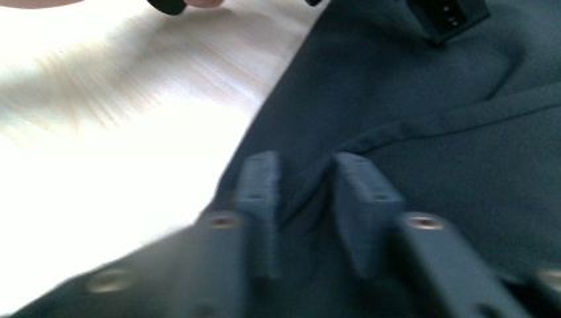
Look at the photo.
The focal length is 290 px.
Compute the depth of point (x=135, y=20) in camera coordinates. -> About 159 mm.
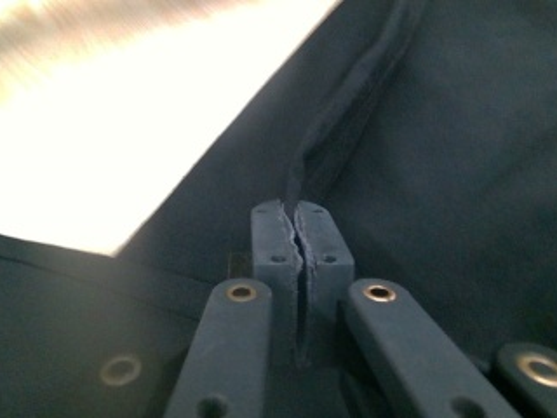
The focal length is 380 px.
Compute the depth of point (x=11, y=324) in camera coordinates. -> About 112 mm.
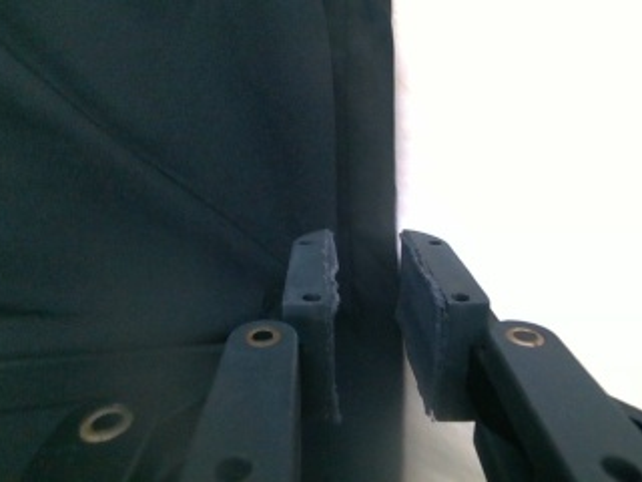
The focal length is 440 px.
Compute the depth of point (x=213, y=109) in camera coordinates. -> About 154 mm.
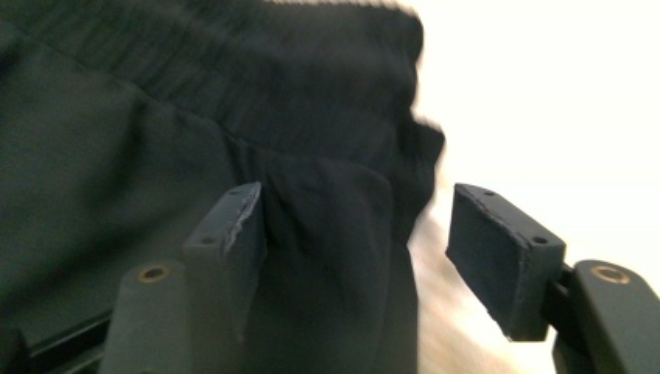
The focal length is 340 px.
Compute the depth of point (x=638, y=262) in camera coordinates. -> About 121 mm.
